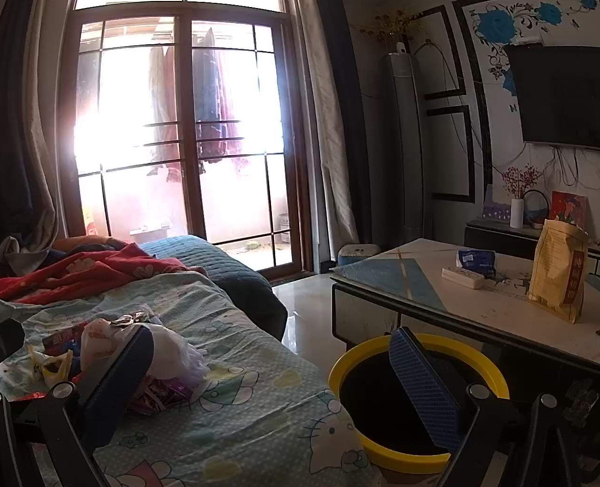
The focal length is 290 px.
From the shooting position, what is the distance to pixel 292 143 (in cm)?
212.1

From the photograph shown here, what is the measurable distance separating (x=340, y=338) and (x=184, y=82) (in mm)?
1780

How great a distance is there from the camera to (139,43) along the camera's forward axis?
4.542 ft

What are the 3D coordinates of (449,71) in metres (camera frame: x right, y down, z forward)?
(1.311, -1.459, 1.906)

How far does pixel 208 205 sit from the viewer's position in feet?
6.241

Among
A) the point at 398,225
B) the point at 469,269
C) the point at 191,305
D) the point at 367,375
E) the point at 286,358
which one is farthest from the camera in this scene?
the point at 398,225

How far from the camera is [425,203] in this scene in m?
2.227

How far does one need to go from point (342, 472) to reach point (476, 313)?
0.628 meters

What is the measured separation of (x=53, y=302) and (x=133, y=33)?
190.2 centimetres

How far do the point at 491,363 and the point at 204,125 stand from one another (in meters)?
1.981

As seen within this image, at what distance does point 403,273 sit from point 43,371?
1.042m

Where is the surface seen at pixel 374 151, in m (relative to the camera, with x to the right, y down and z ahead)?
(0.618, -0.751, 2.232)

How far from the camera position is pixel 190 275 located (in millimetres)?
637

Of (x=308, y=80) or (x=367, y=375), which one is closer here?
(x=367, y=375)

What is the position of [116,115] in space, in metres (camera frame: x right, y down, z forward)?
(-1.130, -0.822, 1.424)

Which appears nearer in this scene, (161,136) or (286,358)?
(286,358)

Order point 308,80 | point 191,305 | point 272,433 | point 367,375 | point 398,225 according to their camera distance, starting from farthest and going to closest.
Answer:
point 398,225
point 308,80
point 191,305
point 367,375
point 272,433

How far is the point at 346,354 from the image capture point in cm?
42.2

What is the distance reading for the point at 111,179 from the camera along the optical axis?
1.483 meters

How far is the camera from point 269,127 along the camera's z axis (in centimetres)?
205.5

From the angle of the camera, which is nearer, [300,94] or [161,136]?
[161,136]

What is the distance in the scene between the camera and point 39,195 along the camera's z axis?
954 mm

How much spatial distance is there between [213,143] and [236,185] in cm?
35.0
